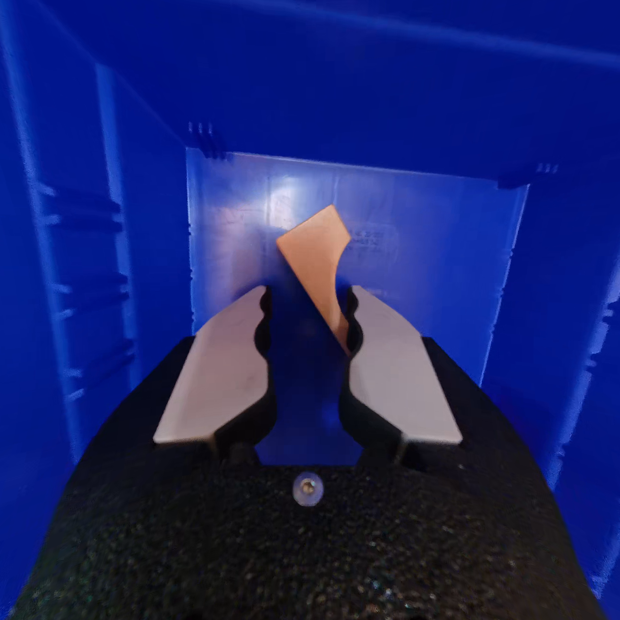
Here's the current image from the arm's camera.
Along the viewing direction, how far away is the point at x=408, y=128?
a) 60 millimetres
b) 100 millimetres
b) 100 millimetres

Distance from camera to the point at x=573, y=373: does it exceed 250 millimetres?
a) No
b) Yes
a) No

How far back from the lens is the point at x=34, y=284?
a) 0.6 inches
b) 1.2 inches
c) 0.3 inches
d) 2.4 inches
d) 2.4 inches

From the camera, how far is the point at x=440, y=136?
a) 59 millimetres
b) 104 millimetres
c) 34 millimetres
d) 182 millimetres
b) 104 millimetres

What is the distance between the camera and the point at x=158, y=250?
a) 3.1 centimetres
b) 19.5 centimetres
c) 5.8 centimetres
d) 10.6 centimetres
d) 10.6 centimetres

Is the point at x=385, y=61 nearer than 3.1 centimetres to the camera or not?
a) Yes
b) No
b) No

